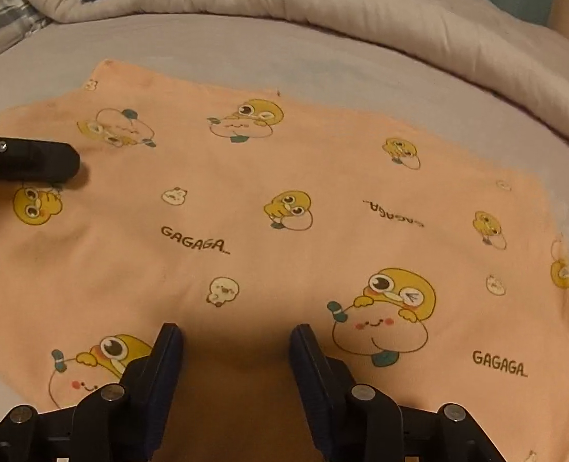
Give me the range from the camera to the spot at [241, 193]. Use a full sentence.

Relative to the camera, the spot at [241, 193] sits at a depth of 14.4 cm.

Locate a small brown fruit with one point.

I'd need a view that shows the small brown fruit, and this one doesn't.

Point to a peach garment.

[236, 228]

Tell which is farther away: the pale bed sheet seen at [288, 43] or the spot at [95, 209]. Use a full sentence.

Comparing how far the pale bed sheet seen at [288, 43] and the spot at [95, 209] are from the camera, the farther is the pale bed sheet seen at [288, 43].

